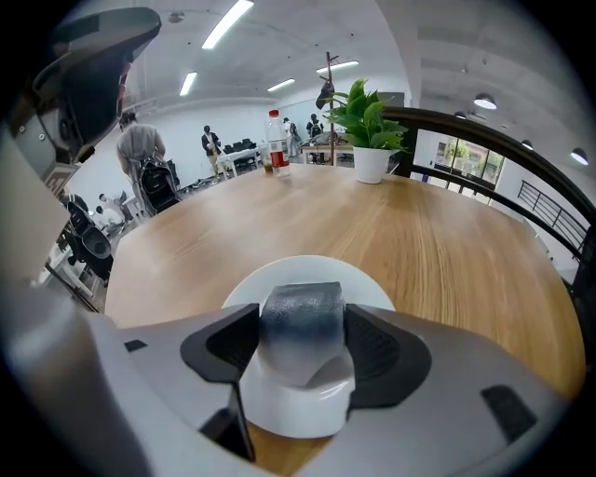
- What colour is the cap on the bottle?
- The bottle's cap is red.
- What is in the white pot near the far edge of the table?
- A green leafy plant
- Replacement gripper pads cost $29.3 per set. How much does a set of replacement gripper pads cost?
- $29.3
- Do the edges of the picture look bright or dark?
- Dark, especially the corners
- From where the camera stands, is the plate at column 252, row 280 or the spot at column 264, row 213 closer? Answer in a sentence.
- Comparing the plate at column 252, row 280 with the spot at column 264, row 213, the nearer to the camera is the plate at column 252, row 280.
